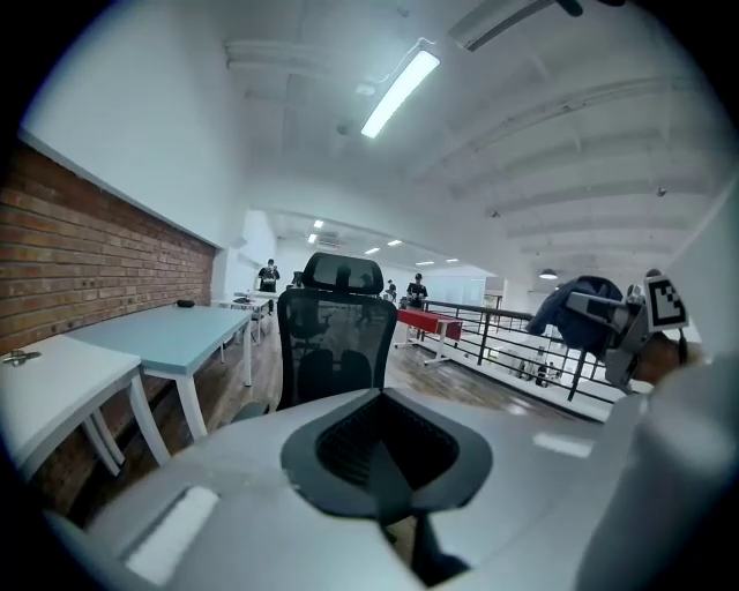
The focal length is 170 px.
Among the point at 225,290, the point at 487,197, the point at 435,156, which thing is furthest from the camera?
the point at 487,197

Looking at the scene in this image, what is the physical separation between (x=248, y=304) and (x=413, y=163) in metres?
3.417

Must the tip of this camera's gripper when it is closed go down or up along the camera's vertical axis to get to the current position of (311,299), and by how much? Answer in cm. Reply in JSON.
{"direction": "up", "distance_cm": 6.6}

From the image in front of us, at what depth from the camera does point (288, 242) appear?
15.920 ft

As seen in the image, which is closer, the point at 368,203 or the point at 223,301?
the point at 223,301

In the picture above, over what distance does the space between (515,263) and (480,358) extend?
3.693 metres

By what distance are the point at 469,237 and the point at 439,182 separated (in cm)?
160.6

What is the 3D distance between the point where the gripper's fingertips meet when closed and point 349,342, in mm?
650

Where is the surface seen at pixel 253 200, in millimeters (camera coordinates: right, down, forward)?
(-1798, -1497, 2025)

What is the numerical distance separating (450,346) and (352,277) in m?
2.813

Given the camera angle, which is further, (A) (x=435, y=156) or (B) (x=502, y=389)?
(A) (x=435, y=156)

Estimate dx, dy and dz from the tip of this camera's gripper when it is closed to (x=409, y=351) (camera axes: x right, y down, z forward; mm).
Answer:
(614, 882, 3124)

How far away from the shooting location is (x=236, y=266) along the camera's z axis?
2.300 m

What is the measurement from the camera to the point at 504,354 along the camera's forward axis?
228.9 cm

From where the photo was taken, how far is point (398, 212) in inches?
121.64

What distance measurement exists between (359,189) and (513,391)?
3851 mm

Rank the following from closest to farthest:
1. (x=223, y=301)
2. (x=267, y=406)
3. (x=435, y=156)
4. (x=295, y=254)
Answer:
(x=267, y=406), (x=223, y=301), (x=435, y=156), (x=295, y=254)

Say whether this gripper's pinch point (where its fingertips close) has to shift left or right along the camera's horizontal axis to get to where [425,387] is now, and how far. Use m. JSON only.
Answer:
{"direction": "right", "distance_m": 0.580}

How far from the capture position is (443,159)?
2.378m

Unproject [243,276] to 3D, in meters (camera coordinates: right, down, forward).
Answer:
(-2.772, -0.543, 3.093)

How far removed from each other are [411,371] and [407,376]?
200mm

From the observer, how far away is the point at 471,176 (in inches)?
103.97

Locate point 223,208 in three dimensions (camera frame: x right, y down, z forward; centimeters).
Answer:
(-185.8, -114.6, 156.2)

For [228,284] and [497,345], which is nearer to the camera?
[228,284]

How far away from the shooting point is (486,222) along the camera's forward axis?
13.366 feet

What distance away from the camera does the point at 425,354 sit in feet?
10.161

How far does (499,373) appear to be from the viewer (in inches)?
85.61
